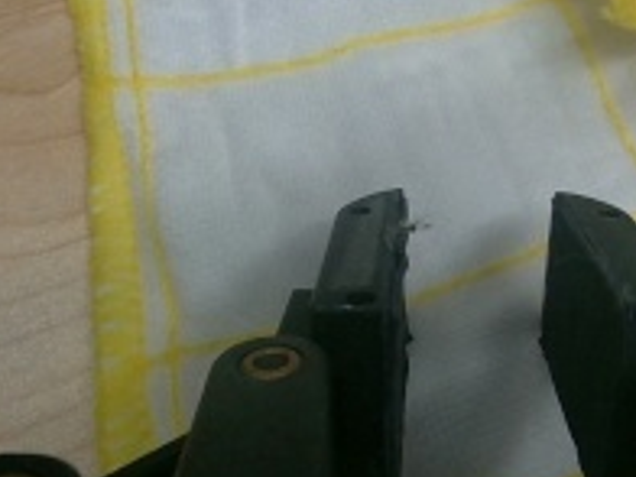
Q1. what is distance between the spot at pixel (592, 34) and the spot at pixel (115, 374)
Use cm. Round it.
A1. Between the spot at pixel (592, 34) and the spot at pixel (115, 374), the distance is 11 centimeters.

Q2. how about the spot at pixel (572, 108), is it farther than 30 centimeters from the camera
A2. No

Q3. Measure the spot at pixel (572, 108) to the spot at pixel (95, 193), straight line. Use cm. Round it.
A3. The distance separating the spot at pixel (572, 108) and the spot at pixel (95, 193) is roughly 9 centimeters.

